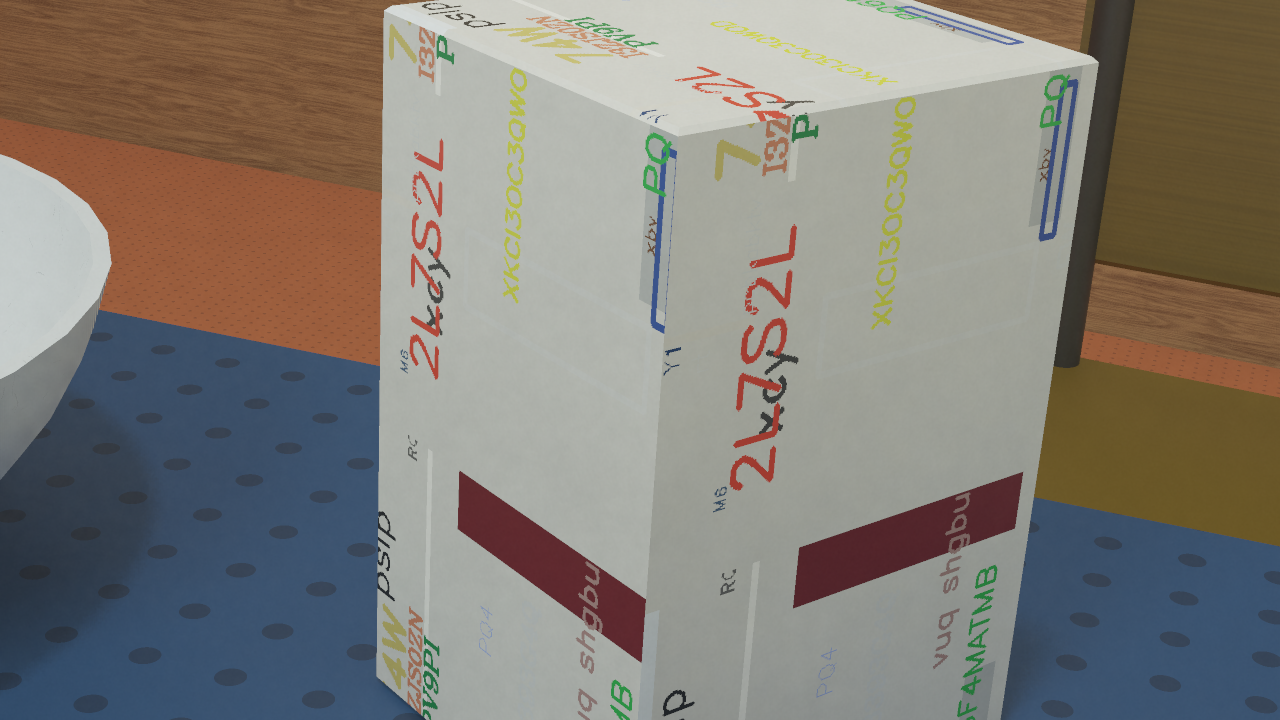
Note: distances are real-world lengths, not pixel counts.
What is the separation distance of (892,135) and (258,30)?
3.087m

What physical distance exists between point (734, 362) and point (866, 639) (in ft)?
0.194

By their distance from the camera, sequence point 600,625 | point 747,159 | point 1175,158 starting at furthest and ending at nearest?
point 1175,158
point 600,625
point 747,159

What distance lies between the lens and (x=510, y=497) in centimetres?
29.4

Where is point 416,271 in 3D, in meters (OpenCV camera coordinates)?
(-0.032, -0.013, 0.302)

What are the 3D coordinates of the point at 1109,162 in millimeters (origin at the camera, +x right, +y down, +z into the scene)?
(344, -145, 1527)

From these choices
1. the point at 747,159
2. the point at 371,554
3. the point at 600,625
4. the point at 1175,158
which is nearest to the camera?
the point at 747,159

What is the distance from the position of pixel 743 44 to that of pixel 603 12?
2.4 centimetres

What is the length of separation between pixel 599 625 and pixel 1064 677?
0.105m

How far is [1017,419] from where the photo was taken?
0.309 m

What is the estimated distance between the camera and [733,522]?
0.910ft

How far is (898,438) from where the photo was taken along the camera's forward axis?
29.3 centimetres

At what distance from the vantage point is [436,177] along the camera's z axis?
0.292m

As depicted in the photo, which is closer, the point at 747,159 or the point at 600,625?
the point at 747,159

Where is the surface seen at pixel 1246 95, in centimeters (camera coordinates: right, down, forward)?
(42.9, -18.7, 147.4)

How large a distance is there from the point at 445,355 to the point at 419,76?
0.132 ft

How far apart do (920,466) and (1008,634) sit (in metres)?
0.044

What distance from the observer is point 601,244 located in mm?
264

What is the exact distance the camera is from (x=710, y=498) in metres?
0.273

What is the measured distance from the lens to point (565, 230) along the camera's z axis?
27.0 centimetres

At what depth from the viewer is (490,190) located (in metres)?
0.282

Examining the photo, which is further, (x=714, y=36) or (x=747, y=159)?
(x=714, y=36)

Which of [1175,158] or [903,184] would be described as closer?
[903,184]
